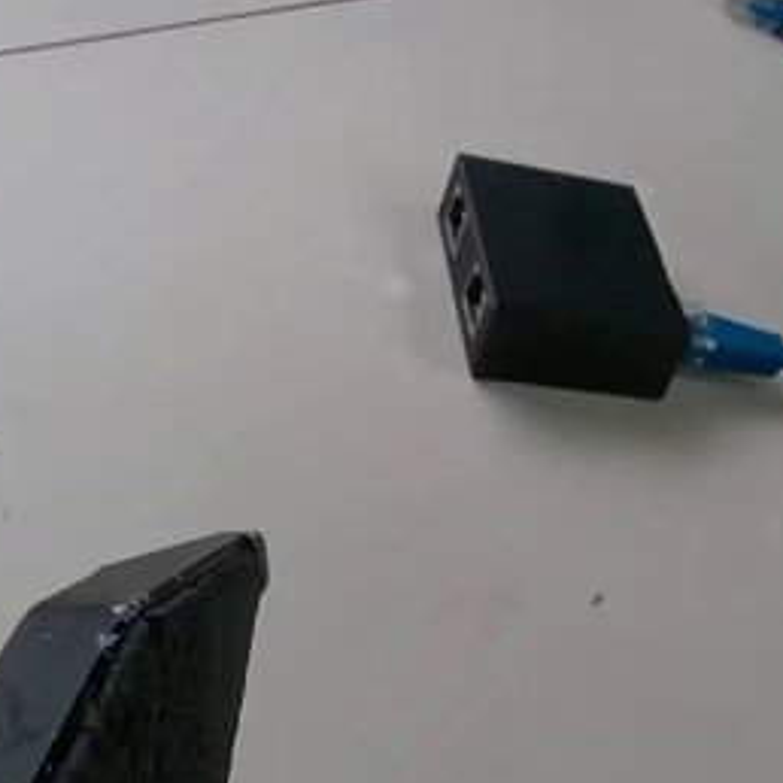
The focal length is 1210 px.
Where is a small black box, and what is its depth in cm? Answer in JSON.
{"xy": [569, 305], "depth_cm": 24.8}
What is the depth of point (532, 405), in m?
0.252
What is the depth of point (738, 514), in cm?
25.0
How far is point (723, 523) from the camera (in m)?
0.247
